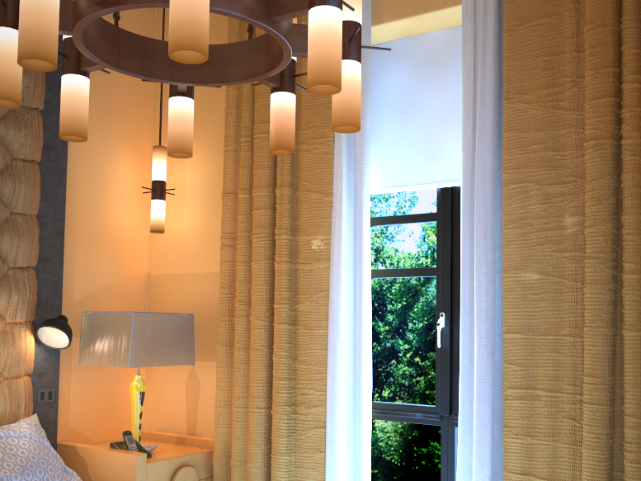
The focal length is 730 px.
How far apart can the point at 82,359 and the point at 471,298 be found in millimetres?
2141

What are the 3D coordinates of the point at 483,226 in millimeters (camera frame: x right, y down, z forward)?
(755, -64, 3409)

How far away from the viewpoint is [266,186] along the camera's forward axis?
407 centimetres

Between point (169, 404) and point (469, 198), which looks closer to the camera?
point (469, 198)

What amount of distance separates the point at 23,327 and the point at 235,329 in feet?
3.71

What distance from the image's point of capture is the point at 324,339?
383 cm

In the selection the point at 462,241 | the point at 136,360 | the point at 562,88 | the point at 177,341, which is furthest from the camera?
the point at 177,341

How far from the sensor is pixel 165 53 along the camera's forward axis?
2405 millimetres

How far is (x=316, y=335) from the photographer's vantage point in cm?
385

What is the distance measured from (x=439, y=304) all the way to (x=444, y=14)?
1.52 meters

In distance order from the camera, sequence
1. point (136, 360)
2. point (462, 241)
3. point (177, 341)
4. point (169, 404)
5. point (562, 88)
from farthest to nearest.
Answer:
point (169, 404) > point (177, 341) > point (136, 360) > point (462, 241) > point (562, 88)

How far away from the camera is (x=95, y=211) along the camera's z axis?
447 centimetres

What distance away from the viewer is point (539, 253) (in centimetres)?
326

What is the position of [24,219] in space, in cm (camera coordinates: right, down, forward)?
(-159, -11, 396)

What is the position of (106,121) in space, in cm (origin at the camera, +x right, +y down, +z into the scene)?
(-133, -73, 460)

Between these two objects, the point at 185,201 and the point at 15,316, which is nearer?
the point at 15,316

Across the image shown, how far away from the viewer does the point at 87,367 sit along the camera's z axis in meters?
4.34

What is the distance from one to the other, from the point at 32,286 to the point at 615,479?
3048 millimetres

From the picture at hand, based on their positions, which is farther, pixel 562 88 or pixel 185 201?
pixel 185 201

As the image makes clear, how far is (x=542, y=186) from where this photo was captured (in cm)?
328

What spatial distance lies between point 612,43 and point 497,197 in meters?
0.81

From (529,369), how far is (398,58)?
194cm

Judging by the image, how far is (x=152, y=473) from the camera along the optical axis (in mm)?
3797
